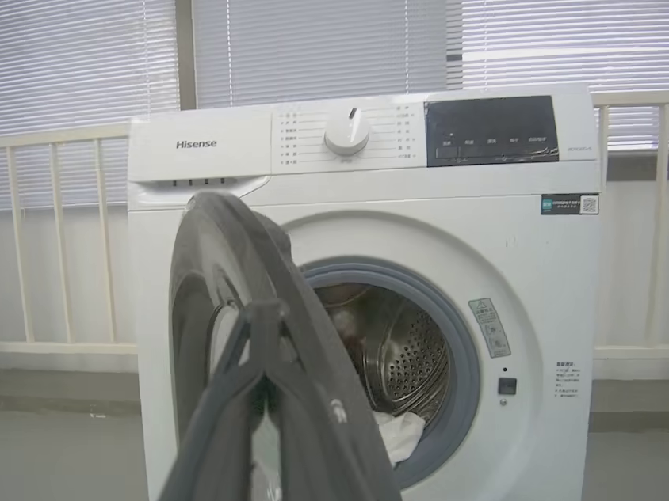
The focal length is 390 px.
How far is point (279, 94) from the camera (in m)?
1.485
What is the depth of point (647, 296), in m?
1.380
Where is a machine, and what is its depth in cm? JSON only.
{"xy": [426, 191], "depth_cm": 48.2}
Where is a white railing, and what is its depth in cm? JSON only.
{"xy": [663, 100], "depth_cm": 120.4}
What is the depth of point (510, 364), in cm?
50.3
